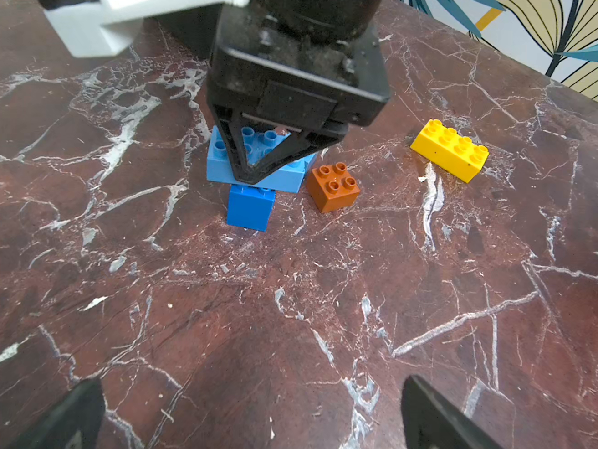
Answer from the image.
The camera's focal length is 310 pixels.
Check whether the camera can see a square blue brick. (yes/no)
yes
